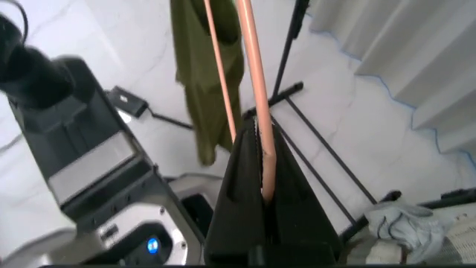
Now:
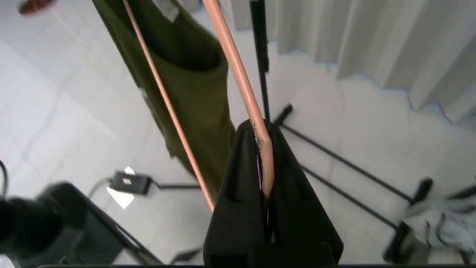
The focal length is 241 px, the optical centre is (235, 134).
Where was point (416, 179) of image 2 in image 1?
[387, 188]
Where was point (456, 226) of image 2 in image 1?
[407, 226]
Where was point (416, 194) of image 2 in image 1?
[382, 200]
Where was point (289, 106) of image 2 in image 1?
[301, 83]
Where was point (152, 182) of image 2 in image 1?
[148, 108]
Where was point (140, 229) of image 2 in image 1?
hidden
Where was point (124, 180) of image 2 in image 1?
[121, 97]
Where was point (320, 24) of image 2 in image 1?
[362, 14]
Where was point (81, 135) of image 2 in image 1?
[90, 40]
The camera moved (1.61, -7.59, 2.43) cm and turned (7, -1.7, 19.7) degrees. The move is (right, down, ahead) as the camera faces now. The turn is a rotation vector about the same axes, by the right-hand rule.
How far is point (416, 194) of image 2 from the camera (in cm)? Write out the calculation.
In image 1: (382, 200)
Lens distortion: small
Corrected for the turn = (382, 200) rotated by (-7, 1.7, -19.7) degrees = (416, 175)
Disparity in y = 175 - 194 = -19 px
Pixels from centre = 175 - 134 = 41 px
Depth = (focal length × move down - pixels from centre × move ahead) / disparity = (241 × (-7.59) - 41 × 2.43) / (-19) = (-1829.19 - 99.63) / (-19) = -1928.82 / (-19) = 101.5 cm
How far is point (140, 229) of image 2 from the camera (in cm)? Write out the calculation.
In image 1: hidden, so can't triangulate
Depth by eye ≈ 116.7 cm
